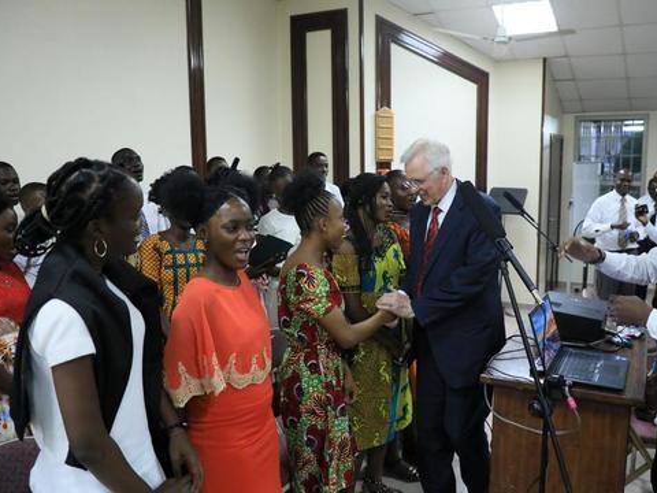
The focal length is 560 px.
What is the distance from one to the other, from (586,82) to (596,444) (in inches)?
264

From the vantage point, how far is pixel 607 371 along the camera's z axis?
6.46 ft

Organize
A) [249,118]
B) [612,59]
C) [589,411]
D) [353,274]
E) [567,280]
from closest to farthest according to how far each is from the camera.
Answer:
[589,411] < [353,274] < [249,118] < [612,59] < [567,280]

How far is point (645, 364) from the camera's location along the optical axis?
6.94ft

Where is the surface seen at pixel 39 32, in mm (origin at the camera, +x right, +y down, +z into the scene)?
(-1549, -1150, 3134)

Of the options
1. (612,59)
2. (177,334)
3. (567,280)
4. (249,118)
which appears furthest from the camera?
(567,280)

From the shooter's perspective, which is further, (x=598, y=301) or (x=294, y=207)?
(x=598, y=301)

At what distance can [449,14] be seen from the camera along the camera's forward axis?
17.8 feet

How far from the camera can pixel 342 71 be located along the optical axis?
4669mm

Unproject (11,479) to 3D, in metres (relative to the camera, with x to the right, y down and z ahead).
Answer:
(-0.76, 0.56, 1.40)

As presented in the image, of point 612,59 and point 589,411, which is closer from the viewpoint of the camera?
point 589,411

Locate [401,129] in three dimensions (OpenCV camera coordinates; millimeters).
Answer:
(693, -1103, 5292)

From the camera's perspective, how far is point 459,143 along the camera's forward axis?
6.56 meters

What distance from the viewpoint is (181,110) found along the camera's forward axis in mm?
3964

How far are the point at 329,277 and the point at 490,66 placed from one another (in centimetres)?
600

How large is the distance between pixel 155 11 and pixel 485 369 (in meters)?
3.08

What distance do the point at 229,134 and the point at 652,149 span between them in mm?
6812

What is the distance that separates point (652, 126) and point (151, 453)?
896cm

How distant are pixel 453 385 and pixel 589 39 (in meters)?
5.40

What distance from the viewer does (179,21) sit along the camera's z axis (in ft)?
12.8

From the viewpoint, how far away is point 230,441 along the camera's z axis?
148 cm

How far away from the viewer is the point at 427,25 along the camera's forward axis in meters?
5.63
